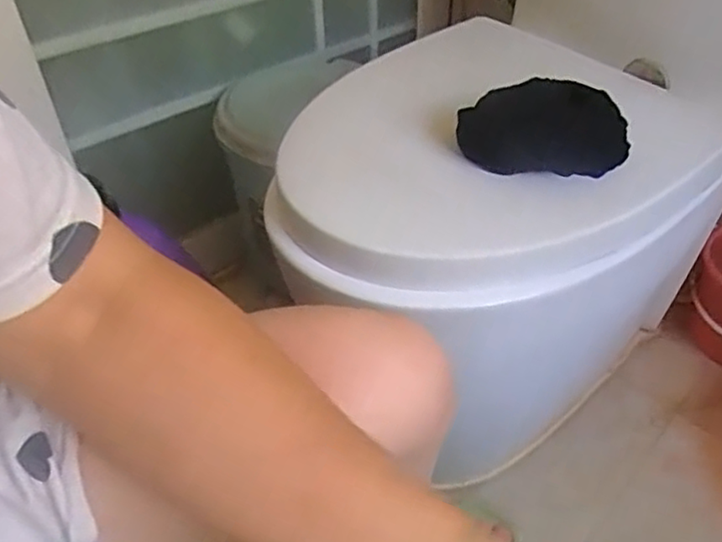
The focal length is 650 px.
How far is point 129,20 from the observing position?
0.878 m

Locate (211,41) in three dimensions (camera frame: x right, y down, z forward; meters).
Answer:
(-0.198, -0.317, 0.966)

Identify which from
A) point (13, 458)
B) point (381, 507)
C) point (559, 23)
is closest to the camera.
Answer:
point (381, 507)

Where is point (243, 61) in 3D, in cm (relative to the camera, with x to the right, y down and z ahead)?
(-16.0, -30.1, 99.6)

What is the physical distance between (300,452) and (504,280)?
0.275m

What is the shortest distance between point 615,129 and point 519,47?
0.295 metres

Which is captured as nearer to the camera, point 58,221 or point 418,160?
point 58,221

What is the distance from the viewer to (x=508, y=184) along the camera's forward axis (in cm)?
55.9

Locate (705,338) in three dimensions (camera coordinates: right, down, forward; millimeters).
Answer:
(545, 105, 948)

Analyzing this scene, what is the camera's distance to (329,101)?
65.8 centimetres

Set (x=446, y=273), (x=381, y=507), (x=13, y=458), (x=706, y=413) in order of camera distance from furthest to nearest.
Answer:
(x=706, y=413) > (x=446, y=273) > (x=13, y=458) > (x=381, y=507)

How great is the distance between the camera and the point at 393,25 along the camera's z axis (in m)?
1.229

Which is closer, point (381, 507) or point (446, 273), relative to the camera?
point (381, 507)

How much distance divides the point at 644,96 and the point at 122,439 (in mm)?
667

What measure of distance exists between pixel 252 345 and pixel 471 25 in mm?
699

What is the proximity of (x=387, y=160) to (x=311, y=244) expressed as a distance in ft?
0.374

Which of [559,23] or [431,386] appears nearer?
[431,386]

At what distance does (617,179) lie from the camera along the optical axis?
553 mm

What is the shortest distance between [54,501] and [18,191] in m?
0.162

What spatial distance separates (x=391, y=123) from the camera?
24.87 inches

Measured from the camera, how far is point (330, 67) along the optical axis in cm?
103.3

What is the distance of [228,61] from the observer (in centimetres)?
98.3

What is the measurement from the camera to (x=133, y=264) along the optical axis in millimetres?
311
